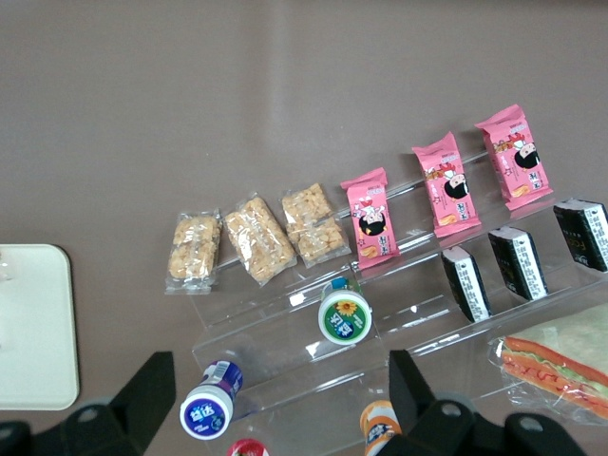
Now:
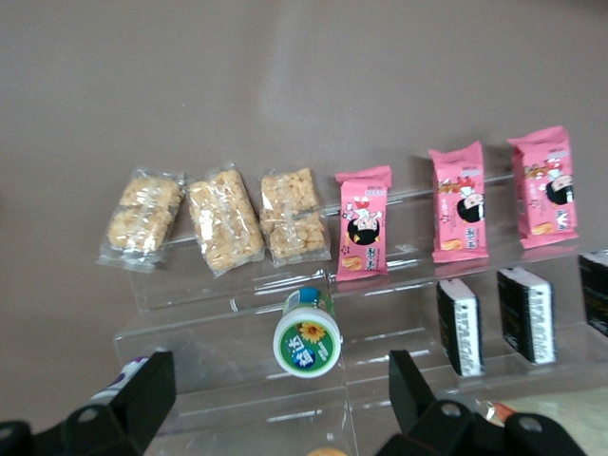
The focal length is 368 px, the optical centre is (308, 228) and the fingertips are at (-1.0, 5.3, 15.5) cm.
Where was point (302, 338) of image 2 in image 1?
[340, 313]
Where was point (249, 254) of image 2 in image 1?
[284, 262]
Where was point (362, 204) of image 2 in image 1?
[367, 203]
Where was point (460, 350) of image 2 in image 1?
[468, 301]
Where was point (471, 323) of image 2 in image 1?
[472, 278]
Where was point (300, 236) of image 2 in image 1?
[322, 238]
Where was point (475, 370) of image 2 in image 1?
[484, 315]
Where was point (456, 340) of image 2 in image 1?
[463, 294]
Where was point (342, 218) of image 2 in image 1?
[353, 218]
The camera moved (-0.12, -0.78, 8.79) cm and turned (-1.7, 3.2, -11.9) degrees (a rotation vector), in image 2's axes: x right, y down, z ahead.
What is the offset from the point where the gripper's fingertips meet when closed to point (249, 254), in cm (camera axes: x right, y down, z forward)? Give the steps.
Same point in image 1: (284, 262)
Lens distortion: small, but there's too little parallax to triangulate reliably
Depth by eye ≈ 40.1 cm
Right of the camera = (x − centre x) × depth / focal length = (249 − 308) × 40.1 / 368 = -6.4 cm
Down from the camera = (y − centre y) × depth / focal length = (254 − 228) × 40.1 / 368 = 2.8 cm
From the fingertips = (right, down, depth) − fingertips = (-6.4, 2.8, 40.1) − (-1.0, 5.3, 15.5) = (-5.4, -2.5, 24.6) cm
Is that point where the fingertips would close? no
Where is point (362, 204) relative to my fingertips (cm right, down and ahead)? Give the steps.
Same point in image 1: (367, 203)
Lens distortion: small
Without the rotation = (367, 203) rotated by (1.7, -3.2, 11.9) degrees = (351, 203)
Parallax in x = 351 − 362 = -11 px
Pixels from centre = 351 − 308 = 43 px
Depth = (focal length × move right − pixels from centre × move ahead) / parallax = (368 × (-0.12) − 43 × 8.79) / (-11) = (-44.16 − 377.97) / (-11) = -422.13 / (-11) = 38.4 cm
Right of the camera = (x − centre x) × depth / focal length = (362 − 308) × 38.4 / 368 = 5.6 cm
Down from the camera = (y − centre y) × depth / focal length = (204 − 228) × 38.4 / 368 = -2.5 cm
From the fingertips = (right, down, depth) − fingertips = (5.6, -2.5, 38.4) − (-1.0, 5.3, 15.5) = (6.6, -7.8, 22.9) cm
Is that point where the fingertips would close? no
